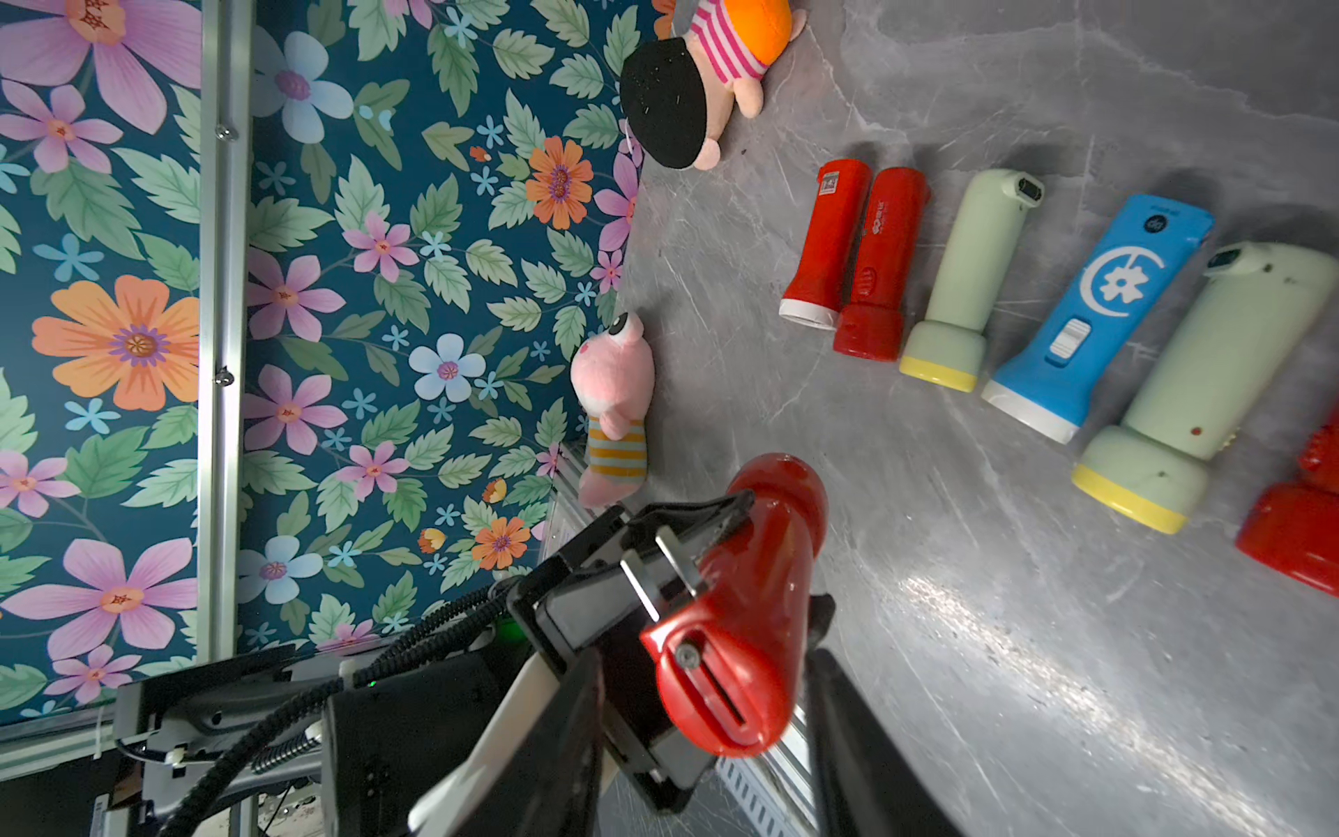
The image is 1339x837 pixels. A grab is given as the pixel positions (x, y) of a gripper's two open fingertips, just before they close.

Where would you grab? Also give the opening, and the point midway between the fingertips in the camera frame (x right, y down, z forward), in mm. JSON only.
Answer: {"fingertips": [[921, 300], [1034, 302]], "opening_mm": 65, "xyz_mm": [177, -62, 296]}

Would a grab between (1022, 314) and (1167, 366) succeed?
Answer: Yes

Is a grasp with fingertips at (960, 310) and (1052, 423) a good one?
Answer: No

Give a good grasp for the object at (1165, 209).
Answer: [[1046, 303], [1158, 350]]

